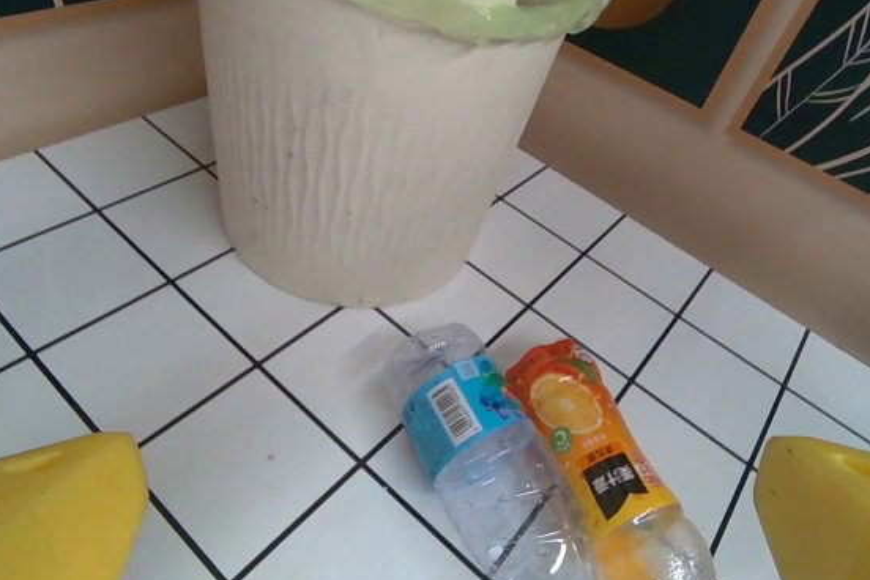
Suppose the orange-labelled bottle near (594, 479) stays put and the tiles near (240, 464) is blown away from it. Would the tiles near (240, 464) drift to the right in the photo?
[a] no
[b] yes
[a]
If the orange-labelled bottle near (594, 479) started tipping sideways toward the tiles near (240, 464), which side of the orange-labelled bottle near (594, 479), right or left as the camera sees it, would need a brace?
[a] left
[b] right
[a]
